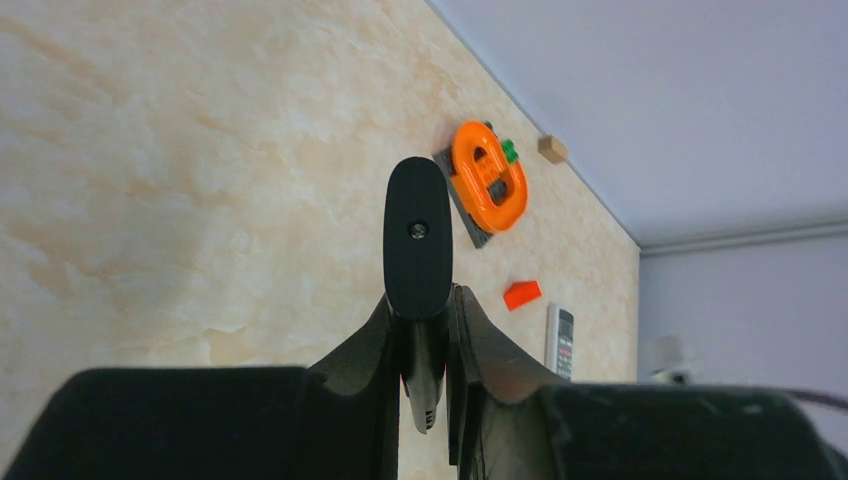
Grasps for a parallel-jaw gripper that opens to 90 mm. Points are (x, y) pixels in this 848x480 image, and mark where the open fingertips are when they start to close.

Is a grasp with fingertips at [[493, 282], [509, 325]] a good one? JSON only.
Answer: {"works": false, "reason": "misses"}

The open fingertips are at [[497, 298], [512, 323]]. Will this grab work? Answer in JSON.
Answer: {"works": false, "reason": "misses"}

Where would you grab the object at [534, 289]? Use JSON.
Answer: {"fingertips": [[509, 280], [523, 307]]}

